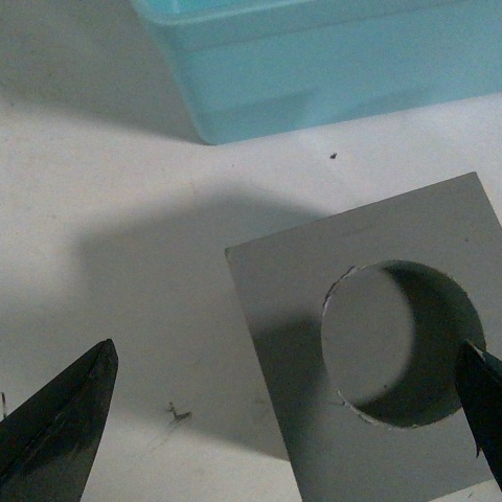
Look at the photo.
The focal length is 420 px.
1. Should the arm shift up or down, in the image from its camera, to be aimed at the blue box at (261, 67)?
Up
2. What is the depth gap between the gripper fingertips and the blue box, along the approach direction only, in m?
0.10 m
